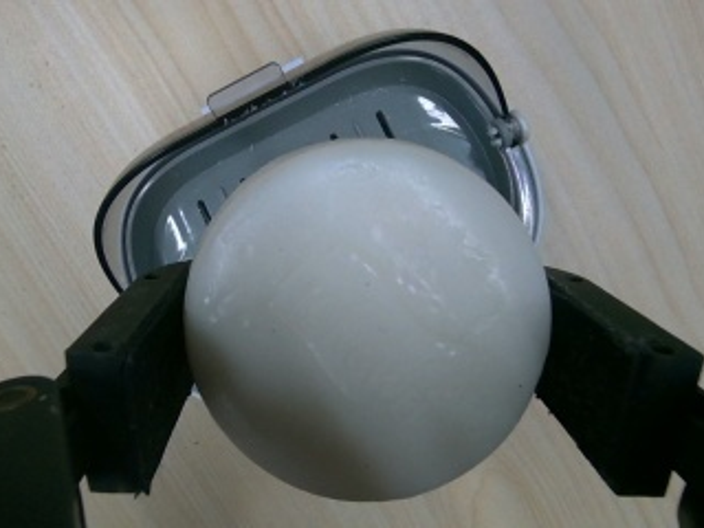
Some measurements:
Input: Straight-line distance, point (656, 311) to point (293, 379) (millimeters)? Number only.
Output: 187
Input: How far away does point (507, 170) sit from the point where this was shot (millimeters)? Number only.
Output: 148
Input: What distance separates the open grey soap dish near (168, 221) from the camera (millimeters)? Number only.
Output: 157
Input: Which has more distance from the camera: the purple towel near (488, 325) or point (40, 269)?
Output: No purple towel visible
